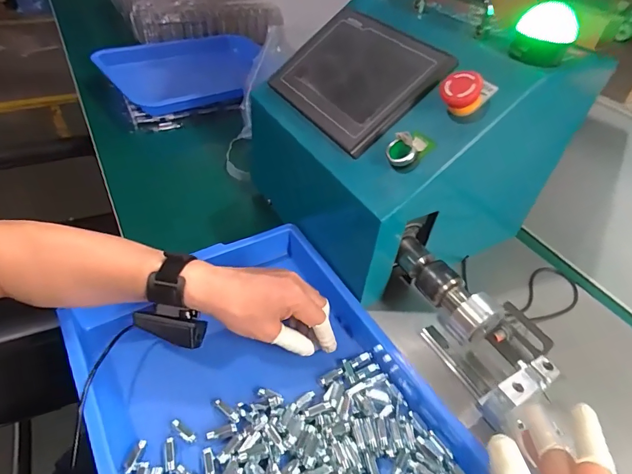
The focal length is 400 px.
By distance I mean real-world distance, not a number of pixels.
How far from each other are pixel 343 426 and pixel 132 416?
20.0 centimetres

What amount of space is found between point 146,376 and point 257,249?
0.20 m

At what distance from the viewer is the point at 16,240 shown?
369mm

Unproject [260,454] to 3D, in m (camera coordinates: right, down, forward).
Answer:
(-0.050, 0.196, 0.363)

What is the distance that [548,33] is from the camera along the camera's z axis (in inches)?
15.20

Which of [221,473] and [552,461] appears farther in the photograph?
[221,473]

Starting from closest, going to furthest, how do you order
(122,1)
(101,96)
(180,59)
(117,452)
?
(117,452) → (101,96) → (180,59) → (122,1)

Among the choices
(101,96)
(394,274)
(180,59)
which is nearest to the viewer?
(394,274)

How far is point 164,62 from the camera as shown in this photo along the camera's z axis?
3.179 ft

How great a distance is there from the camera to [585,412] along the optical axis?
29.5cm

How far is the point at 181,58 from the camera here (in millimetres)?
992

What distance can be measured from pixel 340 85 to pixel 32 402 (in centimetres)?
73.8

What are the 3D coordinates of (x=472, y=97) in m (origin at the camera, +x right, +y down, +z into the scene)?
(0.145, -0.129, 0.371)

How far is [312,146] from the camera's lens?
46.6 cm

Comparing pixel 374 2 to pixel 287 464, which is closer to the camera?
pixel 287 464

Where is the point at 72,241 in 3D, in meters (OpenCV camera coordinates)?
(-0.235, 0.005, 0.388)

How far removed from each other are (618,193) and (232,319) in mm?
505

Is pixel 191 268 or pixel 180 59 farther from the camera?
pixel 180 59

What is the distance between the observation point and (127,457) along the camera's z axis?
35.6 cm

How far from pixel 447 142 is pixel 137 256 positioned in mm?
323

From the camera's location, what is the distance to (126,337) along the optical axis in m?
0.44

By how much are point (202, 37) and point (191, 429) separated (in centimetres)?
93.0

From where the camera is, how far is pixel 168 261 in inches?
15.30
